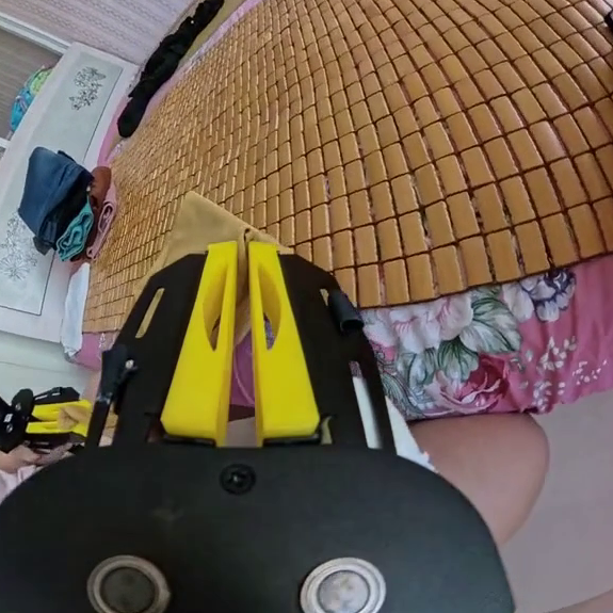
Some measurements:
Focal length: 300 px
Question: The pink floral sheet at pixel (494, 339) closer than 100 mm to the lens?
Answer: no

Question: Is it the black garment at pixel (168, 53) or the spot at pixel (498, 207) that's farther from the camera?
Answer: the black garment at pixel (168, 53)

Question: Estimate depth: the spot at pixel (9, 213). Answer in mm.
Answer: 799 mm

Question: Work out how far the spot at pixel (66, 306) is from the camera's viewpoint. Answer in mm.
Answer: 900 mm

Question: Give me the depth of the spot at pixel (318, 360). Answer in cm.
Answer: 7.8 cm

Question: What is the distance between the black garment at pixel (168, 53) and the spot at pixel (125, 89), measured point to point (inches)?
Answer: 31.5 in

